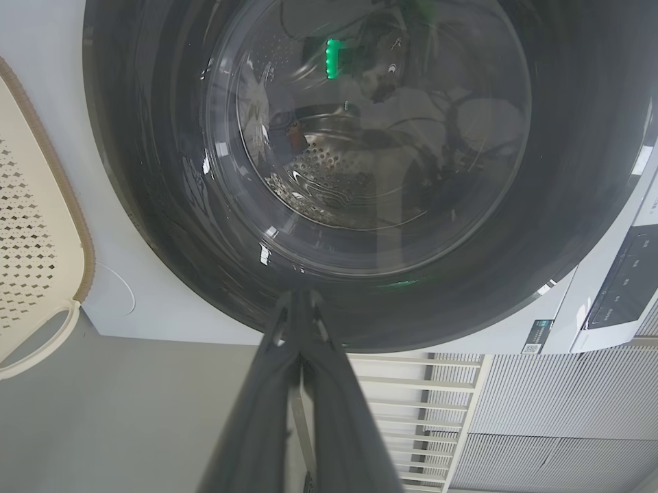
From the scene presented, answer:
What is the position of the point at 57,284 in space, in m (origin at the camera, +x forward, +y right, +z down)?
(0.368, -0.319, 0.045)

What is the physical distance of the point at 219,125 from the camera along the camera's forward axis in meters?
0.318

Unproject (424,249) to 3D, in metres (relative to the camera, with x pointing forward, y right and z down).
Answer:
(0.359, 0.101, 0.004)

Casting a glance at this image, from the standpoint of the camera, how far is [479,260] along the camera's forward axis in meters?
0.337

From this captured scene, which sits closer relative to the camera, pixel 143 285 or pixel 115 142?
pixel 115 142

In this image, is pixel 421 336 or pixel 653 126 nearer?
pixel 653 126

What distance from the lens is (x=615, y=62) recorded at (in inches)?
9.31

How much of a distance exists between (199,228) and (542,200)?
32.5 centimetres

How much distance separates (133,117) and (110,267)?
234mm

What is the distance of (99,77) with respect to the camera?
0.261 meters

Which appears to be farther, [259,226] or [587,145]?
[259,226]

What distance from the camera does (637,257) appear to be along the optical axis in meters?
0.316

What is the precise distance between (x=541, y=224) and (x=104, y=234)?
0.476 m

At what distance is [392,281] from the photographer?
371 mm

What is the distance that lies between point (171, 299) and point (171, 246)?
0.137m

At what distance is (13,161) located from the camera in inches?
12.68

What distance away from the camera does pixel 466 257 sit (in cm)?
34.1
